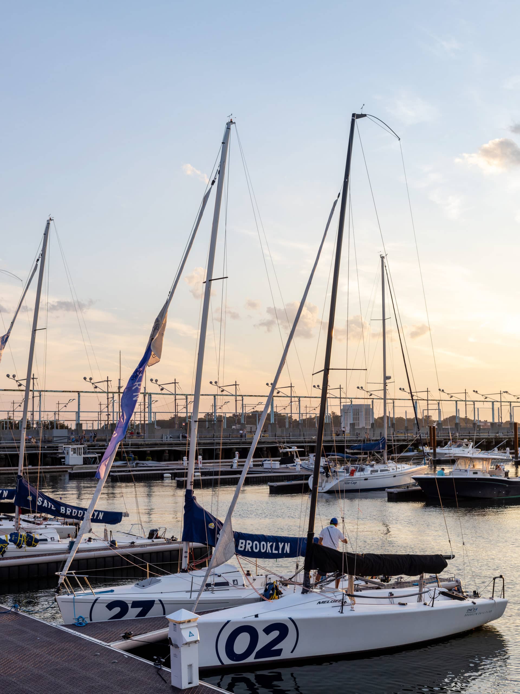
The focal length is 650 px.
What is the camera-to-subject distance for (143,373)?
670 inches

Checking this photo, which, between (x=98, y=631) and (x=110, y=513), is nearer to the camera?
(x=98, y=631)

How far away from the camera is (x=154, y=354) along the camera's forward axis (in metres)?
17.4

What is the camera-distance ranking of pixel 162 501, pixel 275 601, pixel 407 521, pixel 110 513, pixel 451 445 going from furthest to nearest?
pixel 451 445 > pixel 162 501 > pixel 407 521 > pixel 110 513 > pixel 275 601

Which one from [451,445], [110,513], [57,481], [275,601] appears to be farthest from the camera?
[451,445]

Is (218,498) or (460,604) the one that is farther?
(218,498)

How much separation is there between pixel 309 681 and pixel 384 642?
2130 mm

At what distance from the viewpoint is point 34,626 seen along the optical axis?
1505 centimetres

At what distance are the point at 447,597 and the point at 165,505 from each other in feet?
108

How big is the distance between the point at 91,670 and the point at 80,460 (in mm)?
68585

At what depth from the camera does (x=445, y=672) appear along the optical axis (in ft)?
49.0

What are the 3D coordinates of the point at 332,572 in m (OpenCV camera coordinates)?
(1.83, 5.67, 16.31)

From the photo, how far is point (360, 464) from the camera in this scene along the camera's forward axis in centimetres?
5606

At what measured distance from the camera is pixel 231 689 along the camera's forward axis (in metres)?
13.9

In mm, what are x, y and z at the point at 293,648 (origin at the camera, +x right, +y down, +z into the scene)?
(736, 6671, 14414)

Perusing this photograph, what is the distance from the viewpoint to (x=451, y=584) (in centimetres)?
1838

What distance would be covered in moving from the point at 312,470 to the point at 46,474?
94.0ft

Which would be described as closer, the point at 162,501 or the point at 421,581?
the point at 421,581

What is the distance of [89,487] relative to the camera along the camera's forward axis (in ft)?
189

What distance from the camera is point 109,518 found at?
24828mm

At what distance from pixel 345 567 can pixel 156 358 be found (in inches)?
282

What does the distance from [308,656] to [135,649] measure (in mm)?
4016

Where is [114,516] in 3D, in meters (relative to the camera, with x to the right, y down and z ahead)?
(-5.62, 6.52, 25.05)
